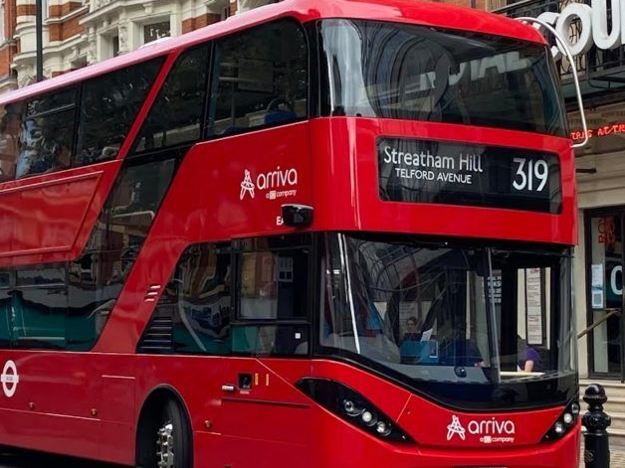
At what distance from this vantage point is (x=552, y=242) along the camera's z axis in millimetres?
11741

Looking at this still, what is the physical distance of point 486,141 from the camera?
11.4 metres

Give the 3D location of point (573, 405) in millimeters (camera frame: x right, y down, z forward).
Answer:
(2207, 1456, 11772)

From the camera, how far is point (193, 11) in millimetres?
30088

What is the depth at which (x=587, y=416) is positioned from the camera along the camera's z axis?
1337cm

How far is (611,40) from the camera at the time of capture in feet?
57.3

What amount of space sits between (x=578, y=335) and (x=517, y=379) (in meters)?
8.90

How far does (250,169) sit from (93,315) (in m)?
3.30

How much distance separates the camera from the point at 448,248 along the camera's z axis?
11.2 meters

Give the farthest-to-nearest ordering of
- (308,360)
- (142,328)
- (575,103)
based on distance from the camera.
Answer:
(575,103) → (142,328) → (308,360)

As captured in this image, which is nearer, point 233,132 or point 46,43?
point 233,132

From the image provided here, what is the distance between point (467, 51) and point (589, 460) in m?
4.21

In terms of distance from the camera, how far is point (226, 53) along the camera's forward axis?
12.3m

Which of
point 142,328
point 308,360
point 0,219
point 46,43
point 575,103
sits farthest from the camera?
point 46,43

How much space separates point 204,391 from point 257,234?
1608 millimetres

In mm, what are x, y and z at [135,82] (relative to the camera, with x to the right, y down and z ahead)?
(-1754, -1503, 13685)

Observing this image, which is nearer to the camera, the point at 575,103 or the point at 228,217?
the point at 228,217

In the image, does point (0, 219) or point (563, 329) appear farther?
point (0, 219)

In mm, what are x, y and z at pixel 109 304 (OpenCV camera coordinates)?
(-2037, 711, 13835)

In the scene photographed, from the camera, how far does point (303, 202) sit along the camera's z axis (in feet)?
36.2

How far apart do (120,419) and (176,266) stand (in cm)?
184

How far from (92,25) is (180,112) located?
20.8 m

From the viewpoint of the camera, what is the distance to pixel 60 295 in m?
14.8
